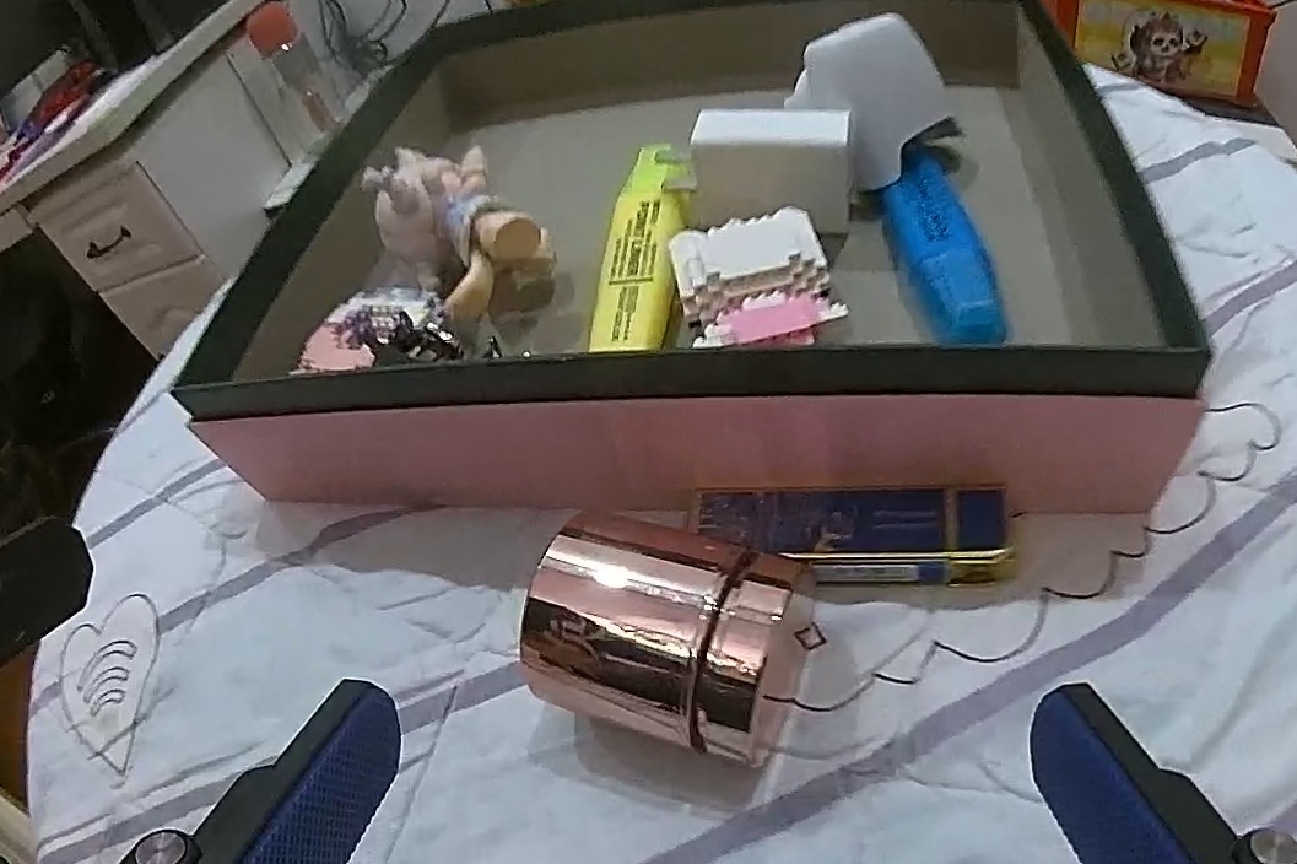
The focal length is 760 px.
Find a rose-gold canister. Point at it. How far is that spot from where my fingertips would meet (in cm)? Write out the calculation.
Where the fingertips would meet: pixel (717, 686), depth ≈ 12.9 cm
Rose-gold canister: pixel (673, 635), depth ≈ 14.1 cm
Ahead = object depth − fingertip depth = 14.1 − 12.9 = 1.2 cm
Right of the fingertips ≈ -0.8 cm
Down from the fingertips ≈ -0.7 cm
Total distance = √(ahead² + right² + down²) = √(1.2² + (-0.8)² + (-0.7)²) = 1.6 cm
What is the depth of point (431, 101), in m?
0.319
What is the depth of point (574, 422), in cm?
17.4
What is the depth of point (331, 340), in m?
0.228
